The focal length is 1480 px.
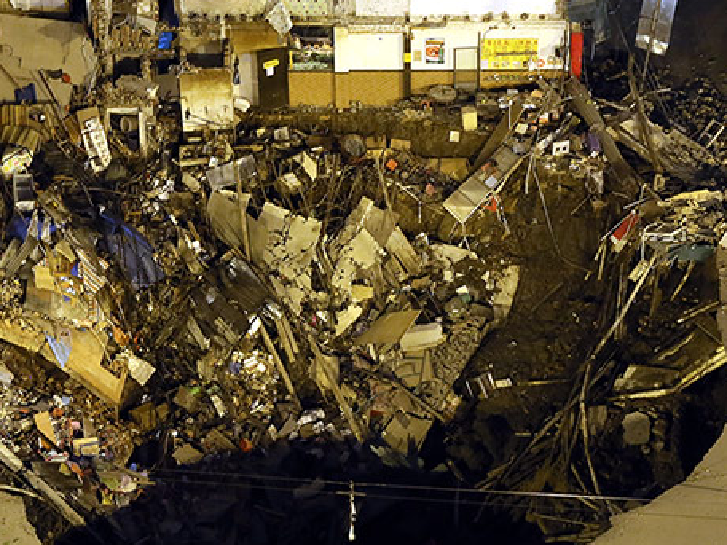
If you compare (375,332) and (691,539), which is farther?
(375,332)

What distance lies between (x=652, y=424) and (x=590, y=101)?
742 centimetres

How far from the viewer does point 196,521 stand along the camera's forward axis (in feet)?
85.8

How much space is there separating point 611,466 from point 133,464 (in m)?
8.53

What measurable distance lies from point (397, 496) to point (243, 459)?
289 cm

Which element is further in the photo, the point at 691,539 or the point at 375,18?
the point at 375,18

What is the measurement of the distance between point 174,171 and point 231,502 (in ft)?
23.3

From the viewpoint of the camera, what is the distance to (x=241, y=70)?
31288mm

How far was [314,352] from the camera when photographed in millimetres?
27802

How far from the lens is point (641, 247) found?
28.2 m

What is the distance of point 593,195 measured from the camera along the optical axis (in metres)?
29.3

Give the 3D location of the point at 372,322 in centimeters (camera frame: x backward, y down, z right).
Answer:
(-2846, 96, 17)

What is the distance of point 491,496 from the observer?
26.4 m

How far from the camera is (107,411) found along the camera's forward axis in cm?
2712

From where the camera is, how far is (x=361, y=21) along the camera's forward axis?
30809 millimetres

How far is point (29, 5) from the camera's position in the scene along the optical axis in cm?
3106

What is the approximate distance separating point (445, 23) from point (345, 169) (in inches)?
156

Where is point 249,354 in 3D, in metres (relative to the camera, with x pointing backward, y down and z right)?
(-27.86, 1.54, -2.14)

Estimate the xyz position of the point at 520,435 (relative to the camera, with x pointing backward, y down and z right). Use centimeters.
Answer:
(-2703, 297, 285)

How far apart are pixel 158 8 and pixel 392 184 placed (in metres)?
6.35

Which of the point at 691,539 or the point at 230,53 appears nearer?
the point at 691,539
